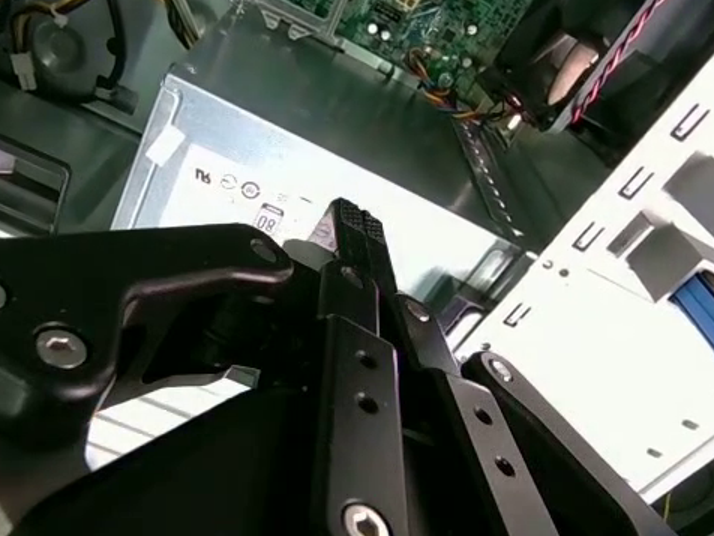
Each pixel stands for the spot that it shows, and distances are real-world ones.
- est. distance point (690, 412) to point (437, 535): 49.5 centimetres
- depth reading for point (68, 143): 30.3 centimetres
- point (690, 412) camera range: 49.3 centimetres
- distant one of point (39, 110), point (306, 92): point (39, 110)
- camera-nearest of point (437, 535) and point (357, 44): point (437, 535)
- point (83, 179) camera range: 28.3 centimetres
